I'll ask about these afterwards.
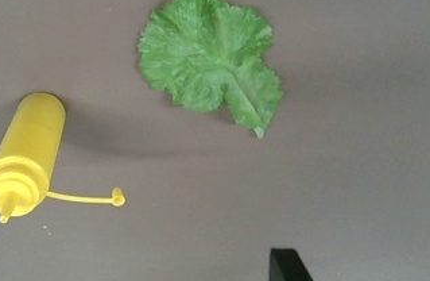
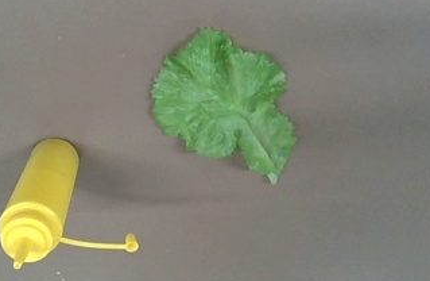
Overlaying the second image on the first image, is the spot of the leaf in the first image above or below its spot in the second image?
Above.

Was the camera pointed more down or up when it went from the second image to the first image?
Down.

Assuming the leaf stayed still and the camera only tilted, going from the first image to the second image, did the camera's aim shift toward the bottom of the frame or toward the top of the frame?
Toward the top of the frame.

